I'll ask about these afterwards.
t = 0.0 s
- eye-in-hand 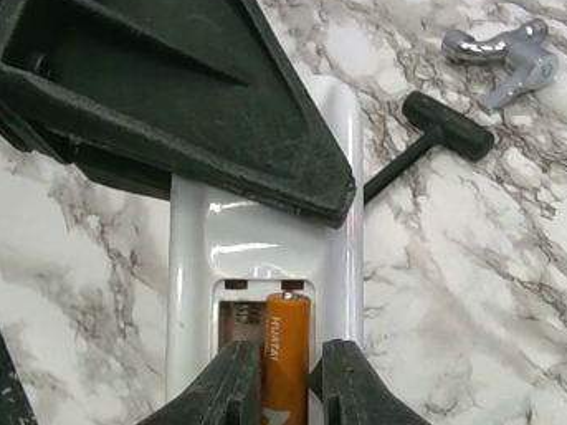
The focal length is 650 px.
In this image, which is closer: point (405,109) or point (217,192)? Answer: point (217,192)
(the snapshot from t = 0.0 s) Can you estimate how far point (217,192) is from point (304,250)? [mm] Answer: approx. 26 mm
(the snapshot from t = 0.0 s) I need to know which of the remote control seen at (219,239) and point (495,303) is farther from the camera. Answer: point (495,303)
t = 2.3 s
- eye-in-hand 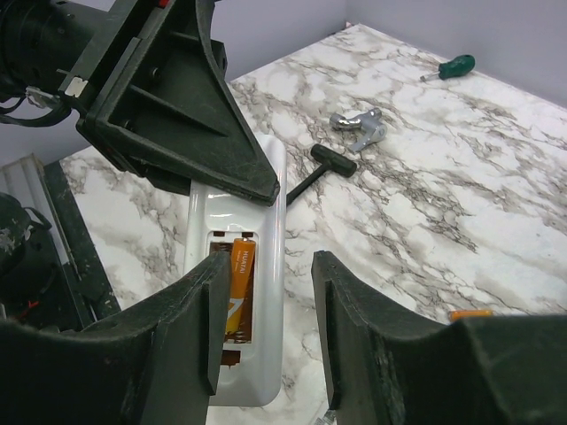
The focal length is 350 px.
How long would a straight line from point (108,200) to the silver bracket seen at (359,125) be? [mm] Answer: approx. 405 mm
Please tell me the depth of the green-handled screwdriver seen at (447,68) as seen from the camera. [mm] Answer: approx. 622 mm
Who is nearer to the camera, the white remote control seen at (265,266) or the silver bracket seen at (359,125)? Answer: the white remote control
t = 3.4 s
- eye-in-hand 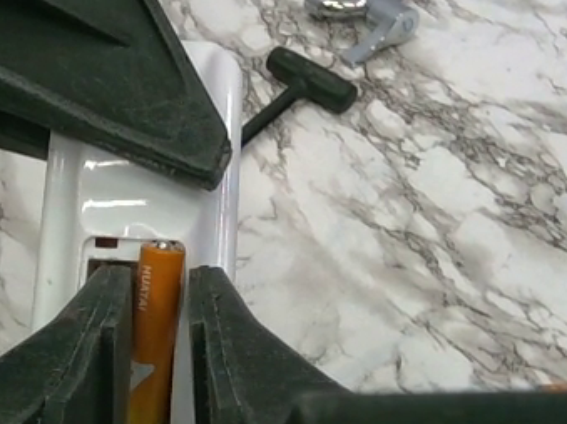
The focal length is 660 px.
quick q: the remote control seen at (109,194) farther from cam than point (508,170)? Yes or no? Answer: no
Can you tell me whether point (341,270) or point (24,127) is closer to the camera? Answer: point (24,127)
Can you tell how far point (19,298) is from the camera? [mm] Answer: approx. 402 mm
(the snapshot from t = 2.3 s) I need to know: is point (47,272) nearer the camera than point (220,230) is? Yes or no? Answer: no
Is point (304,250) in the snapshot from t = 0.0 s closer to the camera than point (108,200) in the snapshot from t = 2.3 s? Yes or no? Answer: yes
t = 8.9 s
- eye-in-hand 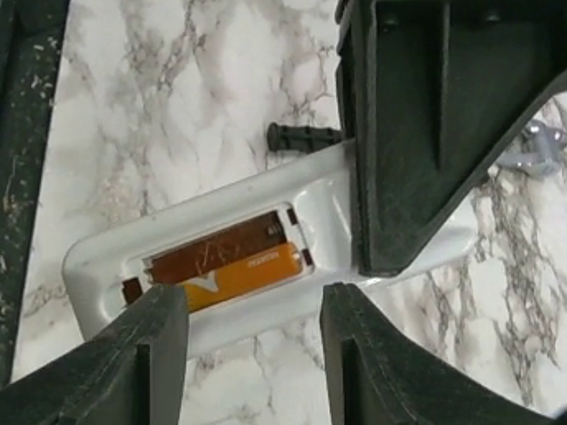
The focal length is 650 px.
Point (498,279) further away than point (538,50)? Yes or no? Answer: yes
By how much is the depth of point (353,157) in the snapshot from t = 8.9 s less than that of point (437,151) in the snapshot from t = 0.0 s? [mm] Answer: 277 mm
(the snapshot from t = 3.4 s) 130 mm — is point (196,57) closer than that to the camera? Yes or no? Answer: no
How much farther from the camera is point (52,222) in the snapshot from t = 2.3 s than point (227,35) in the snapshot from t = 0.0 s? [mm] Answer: 349 mm
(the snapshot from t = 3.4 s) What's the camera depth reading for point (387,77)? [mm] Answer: approx. 515 mm
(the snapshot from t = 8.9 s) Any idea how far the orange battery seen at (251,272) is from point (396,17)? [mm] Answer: approx. 87 mm
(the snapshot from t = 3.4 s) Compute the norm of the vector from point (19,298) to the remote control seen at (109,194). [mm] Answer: approx. 285 mm
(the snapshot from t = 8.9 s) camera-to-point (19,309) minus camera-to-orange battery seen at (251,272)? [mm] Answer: approx. 174 mm
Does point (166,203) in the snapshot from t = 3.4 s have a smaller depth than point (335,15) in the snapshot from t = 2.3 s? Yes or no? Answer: yes
